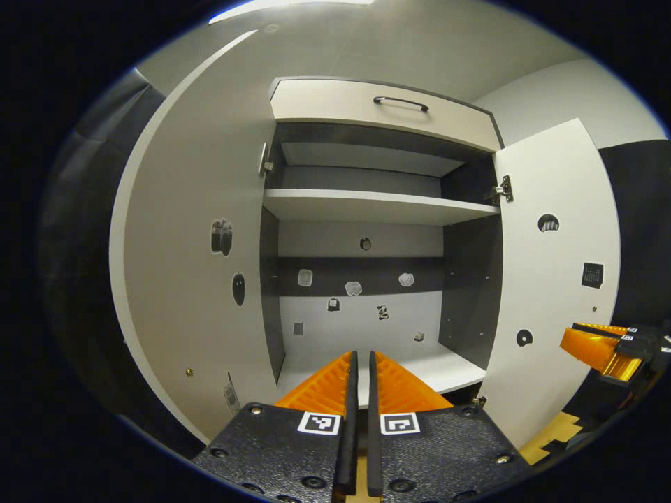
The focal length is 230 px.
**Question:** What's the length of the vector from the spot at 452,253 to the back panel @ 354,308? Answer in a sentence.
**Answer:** The distance separating the spot at 452,253 and the back panel @ 354,308 is roughly 34.1 cm.

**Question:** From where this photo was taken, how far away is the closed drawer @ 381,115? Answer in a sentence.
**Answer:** The camera sees the closed drawer @ 381,115 at a depth of 33.8 cm.

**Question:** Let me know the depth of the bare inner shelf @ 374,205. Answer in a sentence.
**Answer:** The distance from the camera to the bare inner shelf @ 374,205 is 40.3 cm.

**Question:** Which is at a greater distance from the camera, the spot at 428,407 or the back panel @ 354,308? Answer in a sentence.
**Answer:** Of the spot at 428,407 and the back panel @ 354,308, the one sitting further away is the back panel @ 354,308.

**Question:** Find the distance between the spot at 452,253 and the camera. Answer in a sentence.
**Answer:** The distance from the camera to the spot at 452,253 is 58.2 cm.

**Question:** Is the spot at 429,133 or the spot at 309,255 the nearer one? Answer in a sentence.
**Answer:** Between the spot at 309,255 and the spot at 429,133, the nearer to the camera turns out to be the spot at 429,133.

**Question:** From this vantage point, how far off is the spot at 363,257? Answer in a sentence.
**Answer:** The spot at 363,257 has a depth from the camera of 62.9 cm.

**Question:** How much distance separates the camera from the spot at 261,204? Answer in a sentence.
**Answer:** The scene depth at the spot at 261,204 is 32.6 cm.

